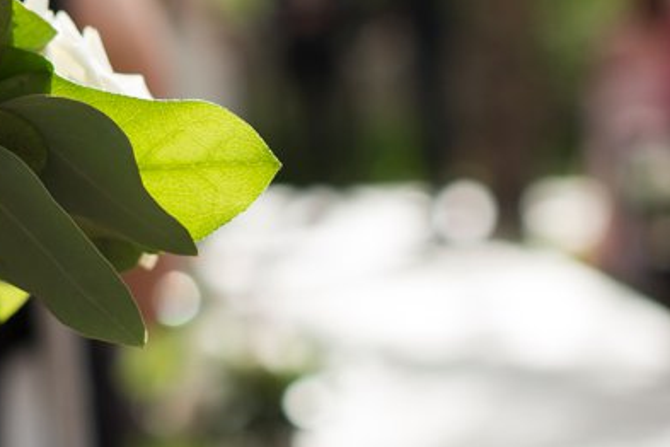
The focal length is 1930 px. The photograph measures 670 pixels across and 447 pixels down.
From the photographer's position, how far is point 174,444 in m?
6.15

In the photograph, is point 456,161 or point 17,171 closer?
point 17,171

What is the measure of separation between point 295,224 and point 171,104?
11936 millimetres

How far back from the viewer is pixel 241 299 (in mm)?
5863

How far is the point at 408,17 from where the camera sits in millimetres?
13143

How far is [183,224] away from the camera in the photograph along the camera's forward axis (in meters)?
0.91

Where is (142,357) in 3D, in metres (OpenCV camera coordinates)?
(-0.62, 0.43, 6.21)

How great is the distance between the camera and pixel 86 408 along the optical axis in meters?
3.29

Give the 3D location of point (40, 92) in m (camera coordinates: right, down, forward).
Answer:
(-0.14, -0.06, 0.90)

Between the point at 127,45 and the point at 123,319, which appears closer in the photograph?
the point at 123,319

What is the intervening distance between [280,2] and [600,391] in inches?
295

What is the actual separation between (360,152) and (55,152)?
15.4 meters

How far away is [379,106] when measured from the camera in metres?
20.1

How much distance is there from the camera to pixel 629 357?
7.71 m

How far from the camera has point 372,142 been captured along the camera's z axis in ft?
63.5

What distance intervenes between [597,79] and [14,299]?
32.8 ft

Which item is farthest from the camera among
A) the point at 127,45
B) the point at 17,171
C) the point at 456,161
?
the point at 456,161

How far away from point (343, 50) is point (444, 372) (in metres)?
7.35

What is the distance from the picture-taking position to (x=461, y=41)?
12.9 m

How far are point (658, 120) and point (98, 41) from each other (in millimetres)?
8440

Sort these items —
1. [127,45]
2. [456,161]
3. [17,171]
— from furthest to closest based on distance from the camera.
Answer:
1. [456,161]
2. [127,45]
3. [17,171]

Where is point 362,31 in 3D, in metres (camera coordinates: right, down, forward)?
(0.22, -1.58, 15.85)
